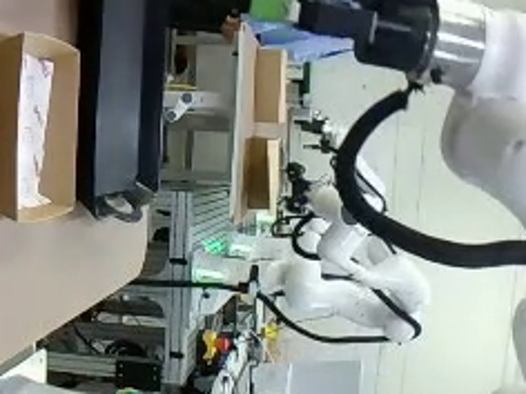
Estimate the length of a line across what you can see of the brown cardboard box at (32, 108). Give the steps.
True size ≈ 15.7 cm
Edges: (28, 221), (35, 34)
Size in the image = √((35 − 28)² + (221 − 34)²) = 187 px
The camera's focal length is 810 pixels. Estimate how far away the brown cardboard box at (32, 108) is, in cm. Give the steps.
Depth = focal length × true size ÷ size in the image = 810 × 15.7 ÷ 187 = 68.0 cm
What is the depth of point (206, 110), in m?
2.67
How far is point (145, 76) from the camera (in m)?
0.99
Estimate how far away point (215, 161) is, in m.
2.77
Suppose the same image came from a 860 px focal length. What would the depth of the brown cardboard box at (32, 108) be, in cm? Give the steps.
Depth = focal length × true size ÷ size in the image = 860 × 15.7 ÷ 187 = 72.2 cm
